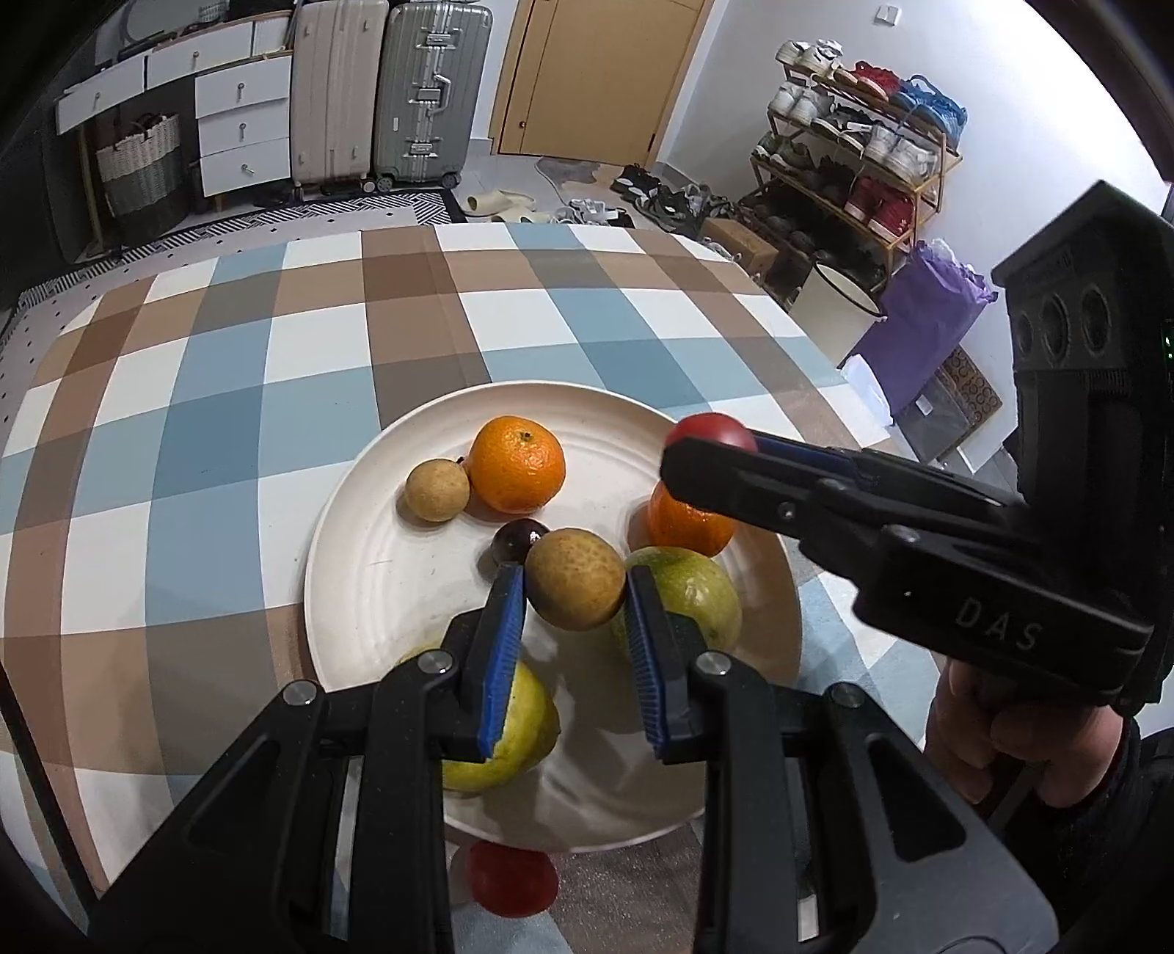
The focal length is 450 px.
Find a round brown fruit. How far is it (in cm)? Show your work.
Location: (577, 588)
Opposite edges: (570, 630), (578, 528)
Apparent size = sqrt((578 - 570)^2 + (630 - 528)^2) = 102 px
True size: about 3.3 cm
Distance from the camera = focal length * true size / apparent size = 450 * 3.3 / 102 = 14.6 cm
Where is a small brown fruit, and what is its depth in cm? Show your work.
Location: (437, 490)
Opposite edges: (435, 459), (435, 525)
Apparent size = 525 - 459 = 66 px
True size: about 3.3 cm
Distance from the camera = focal length * true size / apparent size = 450 * 3.3 / 66 = 22.5 cm
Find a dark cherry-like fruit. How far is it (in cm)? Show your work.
Location: (514, 540)
Opposite edges: (496, 565), (532, 519)
Apparent size = sqrt((532 - 496)^2 + (565 - 519)^2) = 58 px
True size: about 2.8 cm
Distance from the camera = focal length * true size / apparent size = 450 * 2.8 / 58 = 21.7 cm
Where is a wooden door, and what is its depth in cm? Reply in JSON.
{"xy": [588, 74], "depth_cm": 214.8}
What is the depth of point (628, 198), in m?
2.215
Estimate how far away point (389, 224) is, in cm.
142.9
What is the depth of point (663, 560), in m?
0.185
